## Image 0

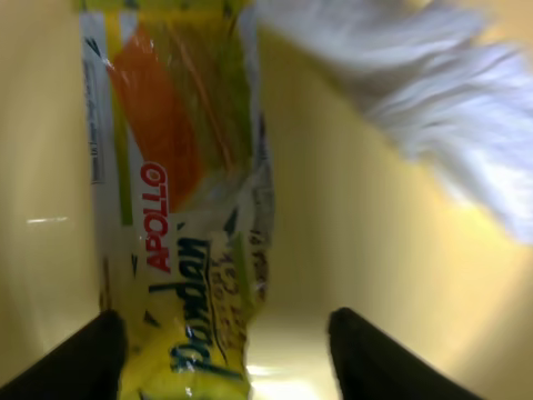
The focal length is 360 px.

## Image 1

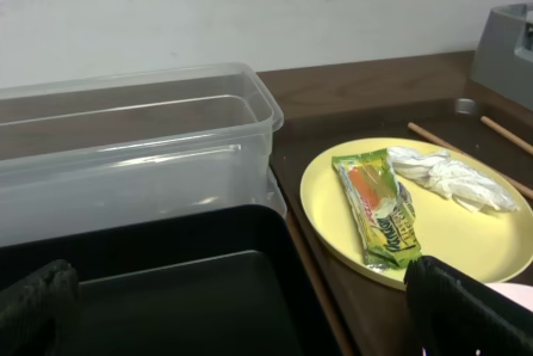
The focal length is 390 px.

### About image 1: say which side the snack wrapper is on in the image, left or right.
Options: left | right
right

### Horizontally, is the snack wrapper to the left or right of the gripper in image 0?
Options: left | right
left

